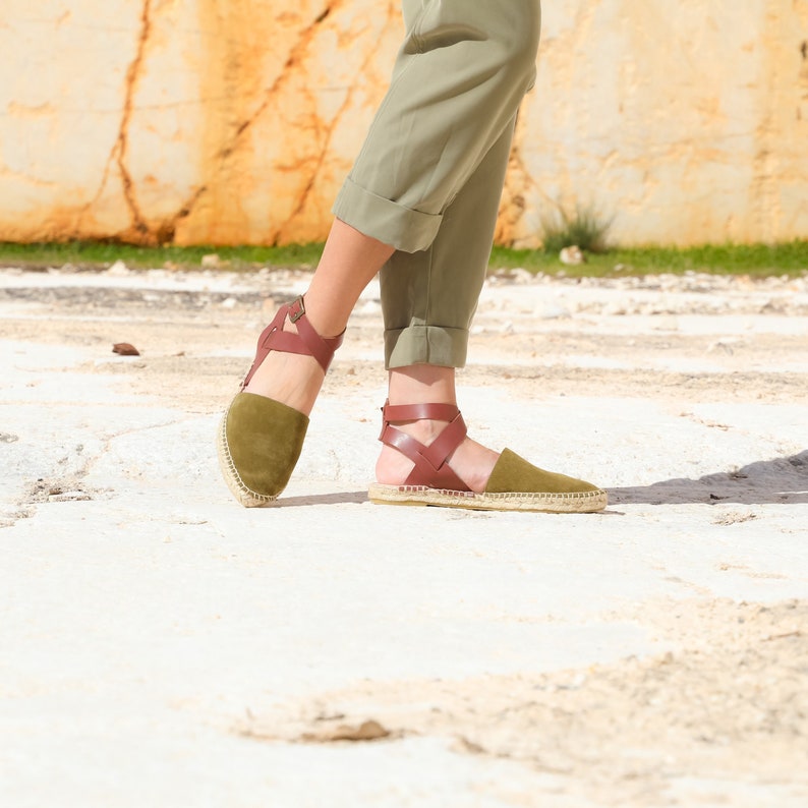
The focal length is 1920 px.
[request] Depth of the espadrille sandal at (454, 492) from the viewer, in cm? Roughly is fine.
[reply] 212 cm
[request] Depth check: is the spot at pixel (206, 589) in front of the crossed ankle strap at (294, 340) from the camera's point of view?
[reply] yes
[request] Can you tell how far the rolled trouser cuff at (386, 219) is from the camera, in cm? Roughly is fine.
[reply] 198 cm
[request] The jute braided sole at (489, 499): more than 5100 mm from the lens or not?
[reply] no
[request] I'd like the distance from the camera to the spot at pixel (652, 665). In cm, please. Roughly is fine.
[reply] 153 cm
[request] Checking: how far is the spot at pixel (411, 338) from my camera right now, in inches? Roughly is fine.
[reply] 82 in
